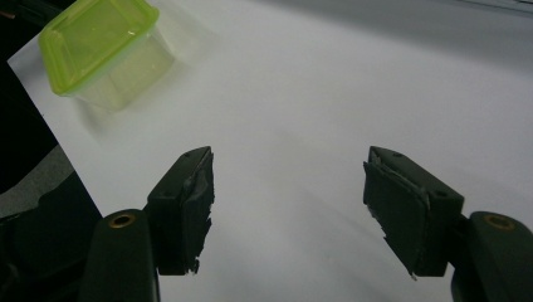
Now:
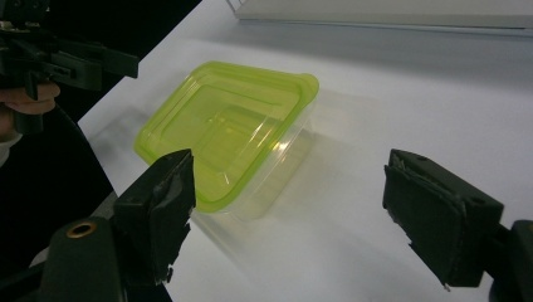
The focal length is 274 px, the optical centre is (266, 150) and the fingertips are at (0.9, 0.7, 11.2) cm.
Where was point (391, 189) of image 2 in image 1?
[374, 156]
